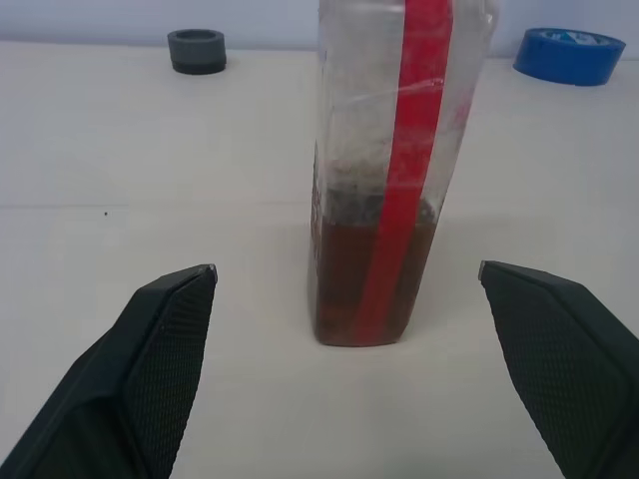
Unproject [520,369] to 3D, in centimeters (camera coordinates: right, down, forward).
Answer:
(4.4, 2.8, 8.5)

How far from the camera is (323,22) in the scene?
10.8 centimetres

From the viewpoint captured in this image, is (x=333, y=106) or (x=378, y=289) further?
(x=378, y=289)

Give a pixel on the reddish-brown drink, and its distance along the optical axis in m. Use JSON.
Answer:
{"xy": [369, 285], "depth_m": 0.148}

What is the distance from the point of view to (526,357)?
0.268 ft

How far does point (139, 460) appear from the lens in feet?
0.201

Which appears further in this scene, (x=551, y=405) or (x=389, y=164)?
(x=389, y=164)

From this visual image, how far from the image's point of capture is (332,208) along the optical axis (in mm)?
131

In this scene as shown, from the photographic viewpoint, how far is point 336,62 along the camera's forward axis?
0.107 metres

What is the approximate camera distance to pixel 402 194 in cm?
12.7

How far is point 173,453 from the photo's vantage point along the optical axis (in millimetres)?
72

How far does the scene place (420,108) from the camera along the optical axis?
0.112 metres

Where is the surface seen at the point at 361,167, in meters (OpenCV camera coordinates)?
(0.013, -0.023, 0.122)

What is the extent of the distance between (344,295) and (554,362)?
86 millimetres

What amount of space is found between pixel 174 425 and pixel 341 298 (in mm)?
88

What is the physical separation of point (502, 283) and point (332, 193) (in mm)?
59

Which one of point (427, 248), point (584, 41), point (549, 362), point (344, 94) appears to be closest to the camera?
point (549, 362)

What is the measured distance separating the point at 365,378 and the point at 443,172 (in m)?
0.087
